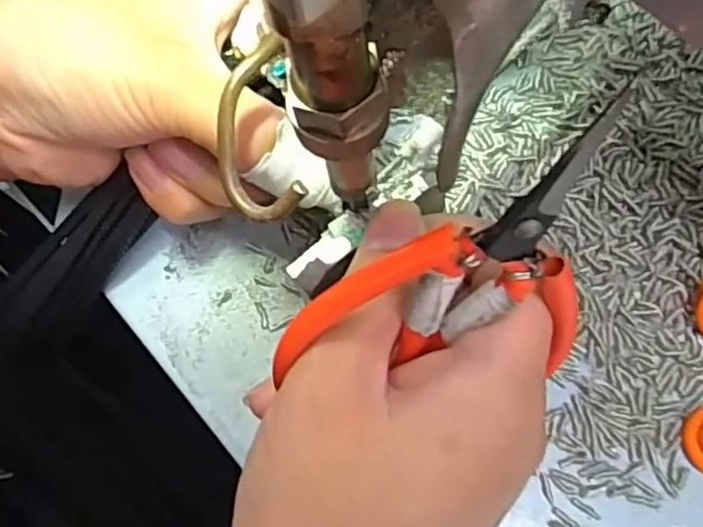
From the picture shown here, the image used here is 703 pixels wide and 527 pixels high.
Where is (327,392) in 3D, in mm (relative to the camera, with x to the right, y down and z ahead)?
(-5, 28, 142)

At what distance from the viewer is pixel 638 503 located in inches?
7.51

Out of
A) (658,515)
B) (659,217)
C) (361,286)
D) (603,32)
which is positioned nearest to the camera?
(361,286)

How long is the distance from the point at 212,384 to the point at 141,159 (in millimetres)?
73

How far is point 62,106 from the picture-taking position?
0.165m

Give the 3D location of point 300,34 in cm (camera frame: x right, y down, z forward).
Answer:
(-0.8, -3.4, 10.0)

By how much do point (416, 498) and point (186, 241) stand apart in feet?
0.425

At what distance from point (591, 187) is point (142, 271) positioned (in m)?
0.152

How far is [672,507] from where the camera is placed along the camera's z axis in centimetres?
19.0

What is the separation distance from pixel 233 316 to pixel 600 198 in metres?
0.126

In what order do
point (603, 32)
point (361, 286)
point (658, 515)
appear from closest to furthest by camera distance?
point (361, 286)
point (658, 515)
point (603, 32)

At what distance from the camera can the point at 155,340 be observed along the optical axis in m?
0.217

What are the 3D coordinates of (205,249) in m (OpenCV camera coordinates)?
(-0.050, -0.005, 0.226)

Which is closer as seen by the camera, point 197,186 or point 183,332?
point 197,186

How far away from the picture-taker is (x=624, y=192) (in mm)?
216

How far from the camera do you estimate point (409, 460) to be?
13.4 cm

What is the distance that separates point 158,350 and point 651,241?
16.1 cm

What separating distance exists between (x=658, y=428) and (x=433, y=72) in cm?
12.5

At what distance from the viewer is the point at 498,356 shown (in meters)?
0.142

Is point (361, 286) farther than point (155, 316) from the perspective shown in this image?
No

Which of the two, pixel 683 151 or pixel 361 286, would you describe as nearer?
pixel 361 286

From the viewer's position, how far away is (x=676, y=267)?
8.20 inches

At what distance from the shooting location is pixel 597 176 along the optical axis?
219mm
